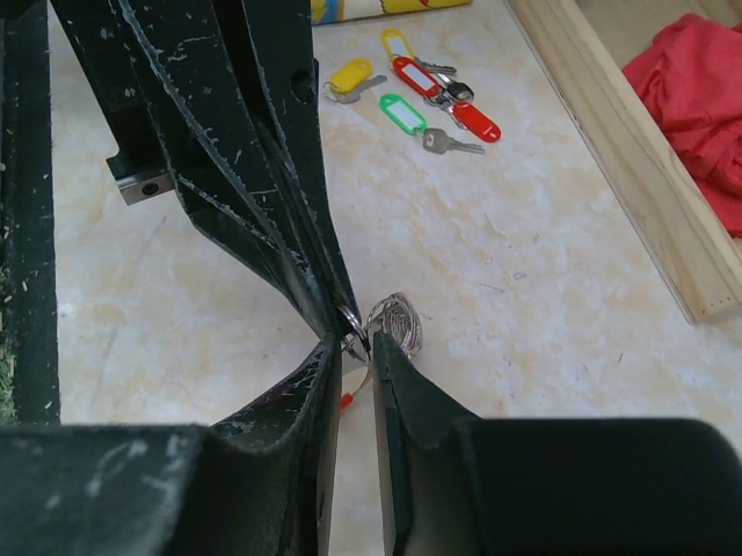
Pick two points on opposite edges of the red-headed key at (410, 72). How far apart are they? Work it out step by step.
Actual size ≈ 5.2 cm
Opposite edges: (394, 59), (438, 94)
Size in pixels = √((438 - 394)² + (94 - 59)²) = 56 px
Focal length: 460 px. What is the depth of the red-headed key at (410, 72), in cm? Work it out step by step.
Distance = focal length · actual size / size in pixels = 460 · 5.2 / 56 = 42.7 cm
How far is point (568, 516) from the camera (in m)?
0.030
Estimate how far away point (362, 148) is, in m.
0.364
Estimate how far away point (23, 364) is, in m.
0.273
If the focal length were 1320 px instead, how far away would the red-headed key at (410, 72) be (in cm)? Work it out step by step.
Distance = focal length · actual size / size in pixels = 1320 · 5.2 / 56 = 122.6 cm
